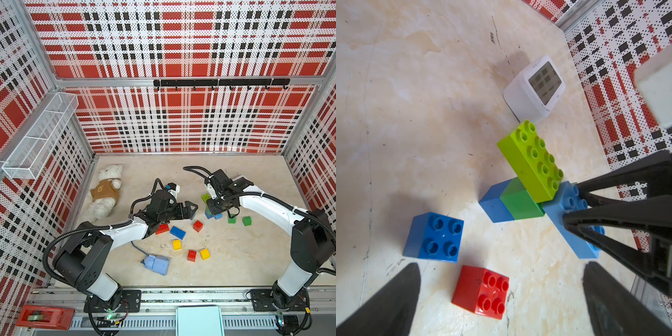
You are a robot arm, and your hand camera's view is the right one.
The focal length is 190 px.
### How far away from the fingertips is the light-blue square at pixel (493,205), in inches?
The separation between the fingertips and the light-blue square at pixel (493,205) measures 4.6 inches.

